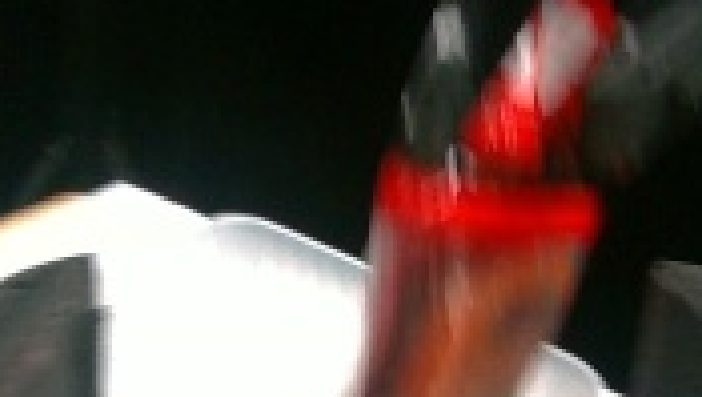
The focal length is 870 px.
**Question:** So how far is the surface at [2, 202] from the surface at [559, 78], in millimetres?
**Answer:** 1552

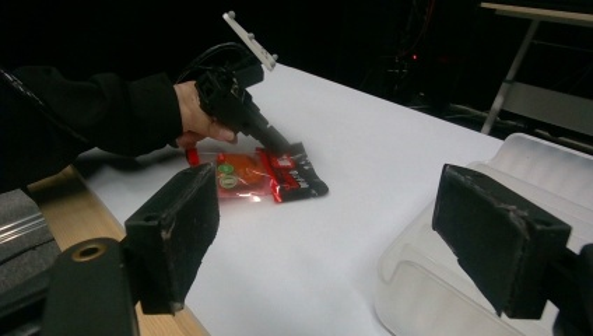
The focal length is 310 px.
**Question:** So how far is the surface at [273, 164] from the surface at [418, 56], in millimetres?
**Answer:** 1964

